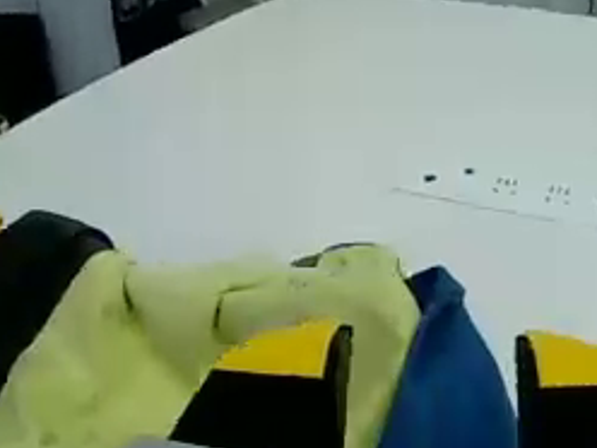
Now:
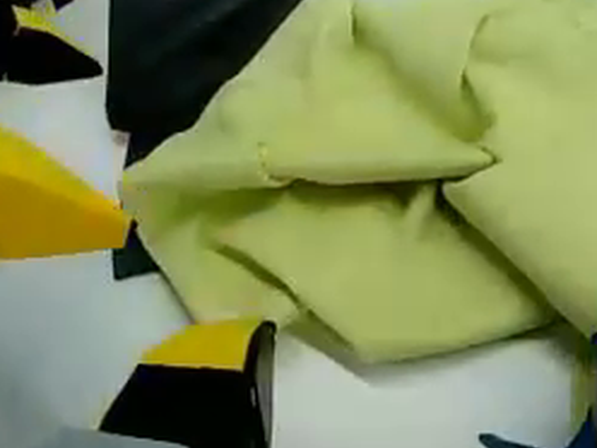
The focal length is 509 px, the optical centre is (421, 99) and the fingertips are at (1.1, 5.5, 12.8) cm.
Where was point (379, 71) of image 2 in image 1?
[144, 349]
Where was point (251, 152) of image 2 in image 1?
out of view
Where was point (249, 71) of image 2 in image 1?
[38, 344]
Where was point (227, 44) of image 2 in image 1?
[22, 311]
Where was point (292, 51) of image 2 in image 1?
[74, 324]
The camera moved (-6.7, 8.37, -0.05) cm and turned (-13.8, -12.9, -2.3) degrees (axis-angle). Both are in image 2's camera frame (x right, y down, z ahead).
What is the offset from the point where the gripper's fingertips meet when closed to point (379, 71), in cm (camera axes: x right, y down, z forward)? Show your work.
Same point in image 1: (144, 349)
Lens distortion: too large to triangulate
Depth by eye ≈ 26.2 cm
Right of the camera = (x − centre x) × depth / focal length = (379 − 421) × 26.2 / 509 = -2.2 cm
Down from the camera = (y − centre y) × depth / focal length = (71 − 99) × 26.2 / 509 = -1.4 cm
From the fingertips = (right, down, depth) − fingertips = (-2.2, -1.4, 26.2) − (1.1, 5.5, 12.8) = (-3.3, -6.9, 13.4) cm
Would closing now pinch that exact spot? no
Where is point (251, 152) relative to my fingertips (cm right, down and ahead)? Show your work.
Same point in image 1: out of view, so can't triangulate
Depth by eye ≈ 19.8 cm
Right of the camera ≈ -6.9 cm
Down from the camera ≈ 2.2 cm
From the fingertips = (right, down, depth) − fingertips = (-6.9, 2.2, 19.8) − (1.1, 5.5, 12.8) = (-8.0, -3.3, 7.0) cm
Would closing now pinch that exact spot? no
